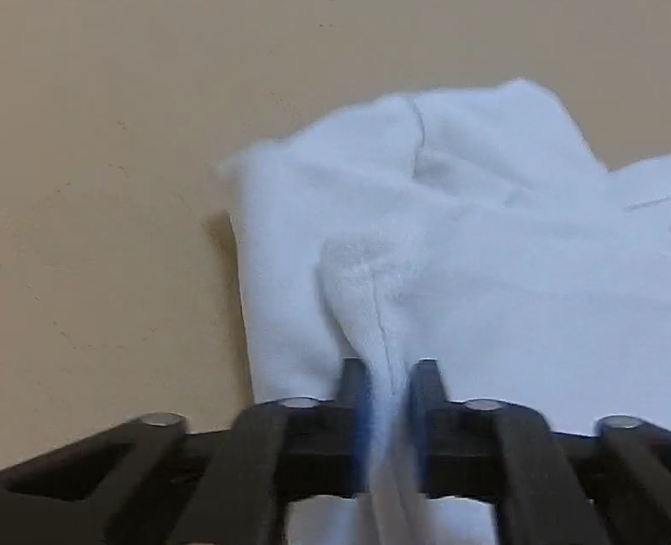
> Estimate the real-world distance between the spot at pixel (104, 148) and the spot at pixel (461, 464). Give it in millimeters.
approx 193 mm
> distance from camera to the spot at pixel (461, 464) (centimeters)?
Estimated at 10.3 cm.
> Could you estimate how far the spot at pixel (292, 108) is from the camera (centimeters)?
26.7 cm or so.
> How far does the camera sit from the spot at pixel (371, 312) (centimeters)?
It's about 17.1 cm away.
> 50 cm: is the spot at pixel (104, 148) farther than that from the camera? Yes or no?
no
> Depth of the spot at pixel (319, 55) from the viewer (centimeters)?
Depth: 28.9 cm.
